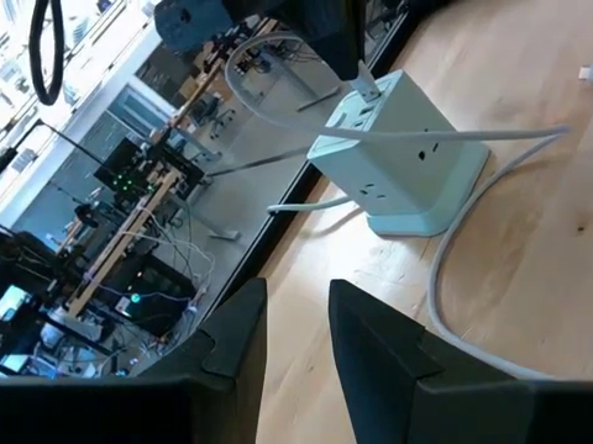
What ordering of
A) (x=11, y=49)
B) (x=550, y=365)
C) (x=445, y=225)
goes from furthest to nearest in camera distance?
1. (x=11, y=49)
2. (x=445, y=225)
3. (x=550, y=365)

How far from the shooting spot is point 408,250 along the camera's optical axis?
0.949 feet

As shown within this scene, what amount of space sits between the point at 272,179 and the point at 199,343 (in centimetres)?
335.1

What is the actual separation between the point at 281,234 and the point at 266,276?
0.183 ft

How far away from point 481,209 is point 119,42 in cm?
477.4

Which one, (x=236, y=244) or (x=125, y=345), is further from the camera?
(x=125, y=345)

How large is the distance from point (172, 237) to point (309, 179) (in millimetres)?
3268

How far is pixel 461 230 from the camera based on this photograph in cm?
26.5

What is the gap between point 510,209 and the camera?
0.246 m

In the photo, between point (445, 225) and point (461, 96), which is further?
point (461, 96)

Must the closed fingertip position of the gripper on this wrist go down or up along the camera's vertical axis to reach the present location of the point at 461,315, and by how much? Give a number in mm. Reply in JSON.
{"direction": "down", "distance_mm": 31}

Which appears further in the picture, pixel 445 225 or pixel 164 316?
pixel 164 316

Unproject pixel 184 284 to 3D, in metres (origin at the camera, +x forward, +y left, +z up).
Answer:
(3.023, 0.865, -0.481)

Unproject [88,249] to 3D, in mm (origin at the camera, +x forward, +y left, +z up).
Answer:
(3294, 1791, -239)

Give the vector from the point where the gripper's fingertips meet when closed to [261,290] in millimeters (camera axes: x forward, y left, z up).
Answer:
(-15, 9, 4)

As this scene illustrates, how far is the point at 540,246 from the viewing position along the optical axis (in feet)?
0.714

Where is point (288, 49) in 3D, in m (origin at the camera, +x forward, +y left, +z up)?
(3.514, 0.077, 1.508)

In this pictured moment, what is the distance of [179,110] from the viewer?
437.7 cm

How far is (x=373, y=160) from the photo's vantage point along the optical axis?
0.837 feet

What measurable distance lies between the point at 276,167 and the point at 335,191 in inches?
123.96

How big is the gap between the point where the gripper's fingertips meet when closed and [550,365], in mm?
134

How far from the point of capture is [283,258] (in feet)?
1.384

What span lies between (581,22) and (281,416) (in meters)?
0.353

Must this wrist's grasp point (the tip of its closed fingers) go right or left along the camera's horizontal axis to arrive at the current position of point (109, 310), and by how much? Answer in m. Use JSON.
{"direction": "left", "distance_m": 1.406}

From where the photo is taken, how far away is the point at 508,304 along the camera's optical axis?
21.1 centimetres

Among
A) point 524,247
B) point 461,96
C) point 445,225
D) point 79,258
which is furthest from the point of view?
point 79,258

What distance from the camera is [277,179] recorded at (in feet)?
10.878
